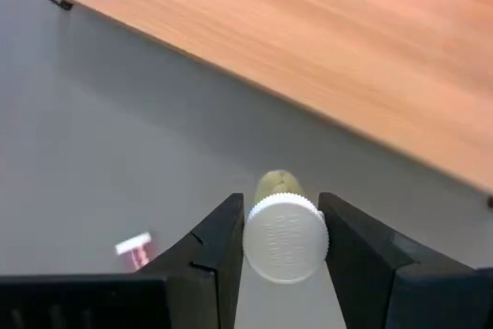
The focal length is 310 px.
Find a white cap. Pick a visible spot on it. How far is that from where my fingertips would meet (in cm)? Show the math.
Where the fingertips would meet: at (289, 210), depth ≈ 10.9 cm
White cap: at (285, 234), depth ≈ 8.8 cm
Ahead = object depth - fingertip depth = 8.8 - 10.9 = -2.1 cm
Right of the fingertips ≈ -0.3 cm
Down from the fingertips ≈ 0.3 cm
Total distance = √(ahead² + right² + down²) = √((-2.1)² + (-0.3)² + 0.3²) = 2.1 cm
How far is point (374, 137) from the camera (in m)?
0.20
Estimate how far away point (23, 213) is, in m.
0.27
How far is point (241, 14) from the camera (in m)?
0.21
